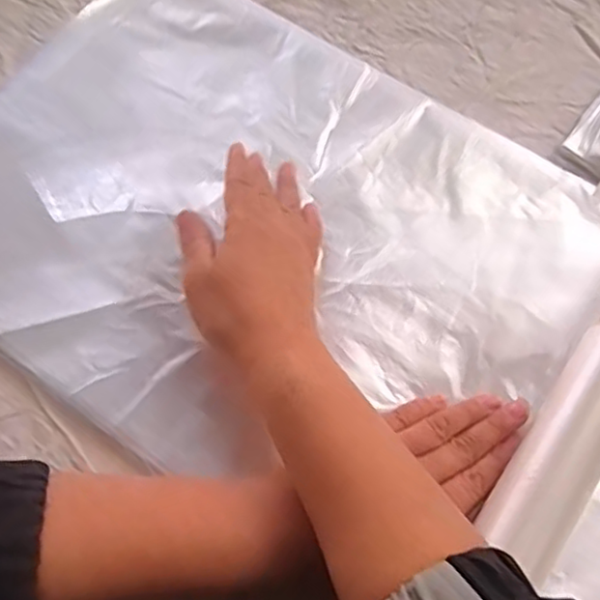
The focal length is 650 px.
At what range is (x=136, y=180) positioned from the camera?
1.337ft

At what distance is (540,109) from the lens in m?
0.463

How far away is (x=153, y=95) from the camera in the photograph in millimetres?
439

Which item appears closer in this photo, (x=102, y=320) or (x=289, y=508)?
(x=289, y=508)

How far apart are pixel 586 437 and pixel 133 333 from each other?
25.1 cm

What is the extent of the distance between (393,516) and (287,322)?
0.103m

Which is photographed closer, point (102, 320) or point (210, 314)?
point (210, 314)

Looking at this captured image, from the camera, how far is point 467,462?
1.152 feet

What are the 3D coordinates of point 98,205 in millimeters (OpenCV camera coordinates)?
(-127, -60, 402)

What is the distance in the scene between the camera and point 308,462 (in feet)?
0.925

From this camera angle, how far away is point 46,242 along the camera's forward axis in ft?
1.275

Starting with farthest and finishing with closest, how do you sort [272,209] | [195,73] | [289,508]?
[195,73], [272,209], [289,508]

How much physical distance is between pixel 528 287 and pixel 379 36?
8.72 inches

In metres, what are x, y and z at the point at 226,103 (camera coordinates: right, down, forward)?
(-0.051, -0.136, 0.447)

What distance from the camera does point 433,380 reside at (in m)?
0.378

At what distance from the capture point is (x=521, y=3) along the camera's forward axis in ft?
1.645

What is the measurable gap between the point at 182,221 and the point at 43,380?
120mm

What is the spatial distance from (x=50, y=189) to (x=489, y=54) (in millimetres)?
325

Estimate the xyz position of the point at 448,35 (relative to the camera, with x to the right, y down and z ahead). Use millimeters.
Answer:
(111, -198, 486)

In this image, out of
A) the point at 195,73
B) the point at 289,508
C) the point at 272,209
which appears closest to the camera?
the point at 289,508

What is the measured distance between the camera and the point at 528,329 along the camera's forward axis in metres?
0.387

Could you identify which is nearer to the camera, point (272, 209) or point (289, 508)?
point (289, 508)

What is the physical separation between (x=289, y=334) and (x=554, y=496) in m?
0.153
